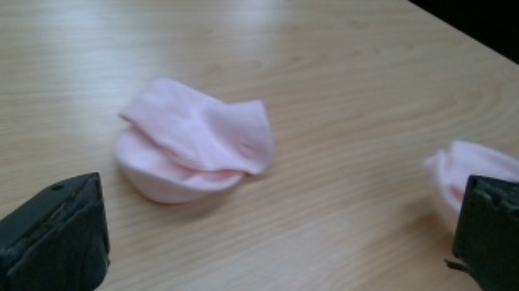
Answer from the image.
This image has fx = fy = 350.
In reality, the pink fabric at 194,143 is 90 mm wide.
